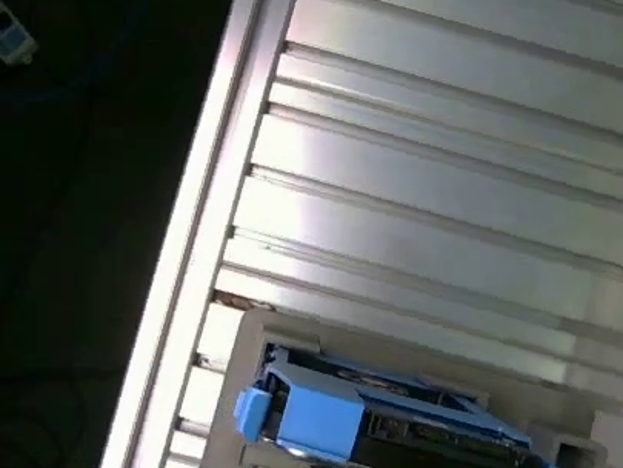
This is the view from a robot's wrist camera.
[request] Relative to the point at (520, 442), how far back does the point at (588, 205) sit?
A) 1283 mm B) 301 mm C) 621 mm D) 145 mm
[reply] D)
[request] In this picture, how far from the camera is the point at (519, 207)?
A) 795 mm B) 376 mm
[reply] B)
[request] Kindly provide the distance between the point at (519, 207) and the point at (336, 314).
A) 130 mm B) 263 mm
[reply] A)
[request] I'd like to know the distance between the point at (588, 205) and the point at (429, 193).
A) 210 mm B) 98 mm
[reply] B)
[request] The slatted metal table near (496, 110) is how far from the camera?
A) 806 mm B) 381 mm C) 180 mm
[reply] B)
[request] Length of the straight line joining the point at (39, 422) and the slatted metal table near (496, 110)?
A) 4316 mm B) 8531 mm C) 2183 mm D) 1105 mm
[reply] D)
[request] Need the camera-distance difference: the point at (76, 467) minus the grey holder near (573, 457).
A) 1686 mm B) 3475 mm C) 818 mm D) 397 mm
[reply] C)
